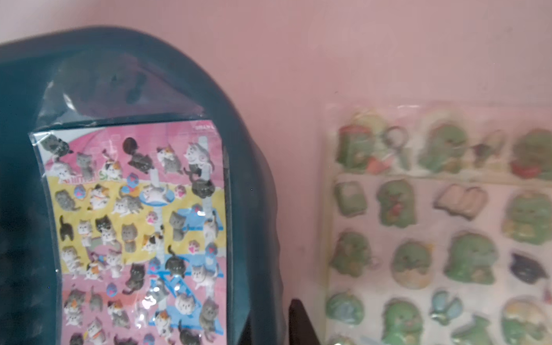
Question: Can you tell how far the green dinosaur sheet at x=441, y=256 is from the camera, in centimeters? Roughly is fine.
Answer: 11

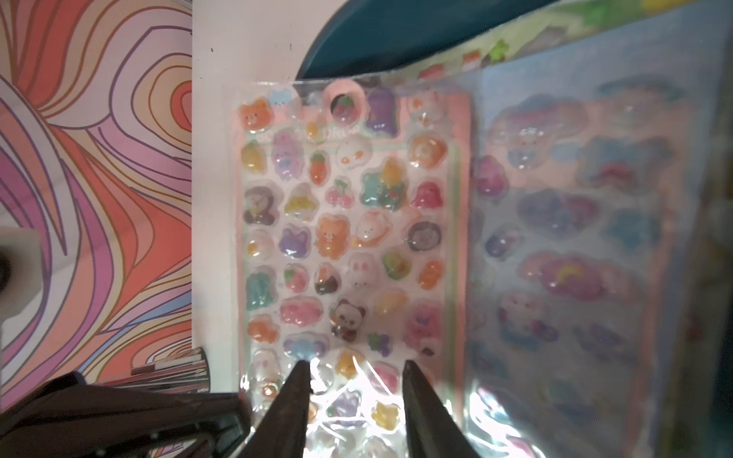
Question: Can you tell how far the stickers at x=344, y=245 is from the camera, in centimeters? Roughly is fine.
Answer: 11

